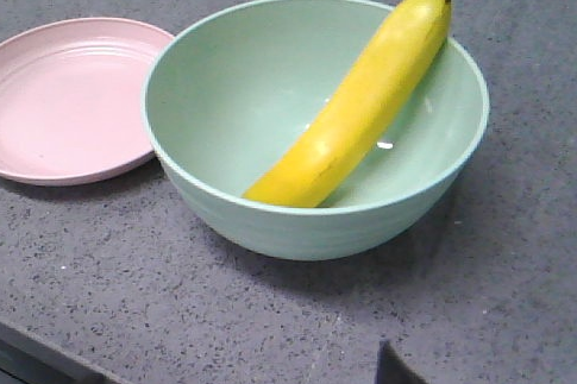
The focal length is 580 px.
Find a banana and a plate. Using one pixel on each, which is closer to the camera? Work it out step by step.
Banana: pixel (397, 56), depth ≈ 34.7 cm
Plate: pixel (46, 109), depth ≈ 48.2 cm
Comparison: 34.7 < 48.2
Closer to the camera: banana
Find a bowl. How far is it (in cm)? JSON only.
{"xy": [242, 81], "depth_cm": 41.5}
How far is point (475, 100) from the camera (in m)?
0.33
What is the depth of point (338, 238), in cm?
30.2
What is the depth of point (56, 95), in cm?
49.2
